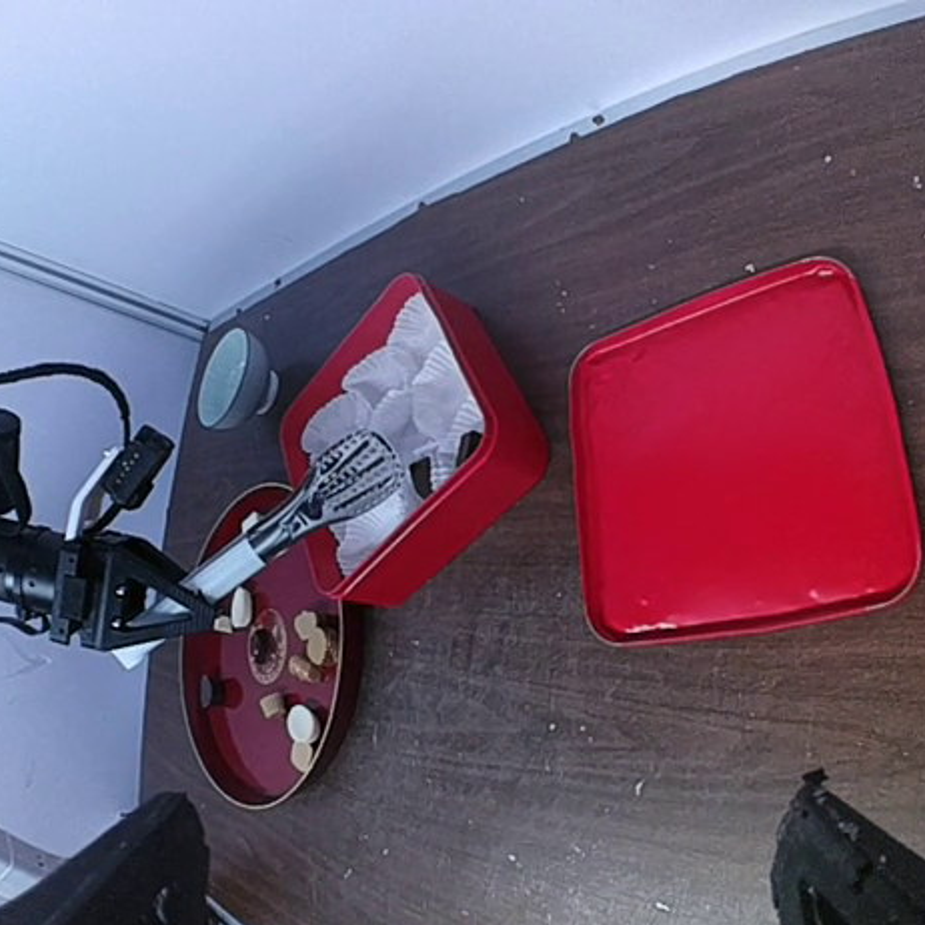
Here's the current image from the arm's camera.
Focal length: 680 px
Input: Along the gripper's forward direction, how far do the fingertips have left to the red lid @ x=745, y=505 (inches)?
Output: Approximately 9.3 in
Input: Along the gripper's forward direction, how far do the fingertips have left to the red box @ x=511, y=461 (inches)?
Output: Approximately 12.4 in
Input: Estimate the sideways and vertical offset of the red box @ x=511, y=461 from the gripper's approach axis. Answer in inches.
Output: 0.7 in right, then 2.7 in down
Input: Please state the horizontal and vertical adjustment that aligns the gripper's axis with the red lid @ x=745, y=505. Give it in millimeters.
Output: 135 mm right, then 60 mm down
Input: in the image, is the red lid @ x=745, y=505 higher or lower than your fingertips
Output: Higher
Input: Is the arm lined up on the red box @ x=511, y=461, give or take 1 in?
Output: Nope
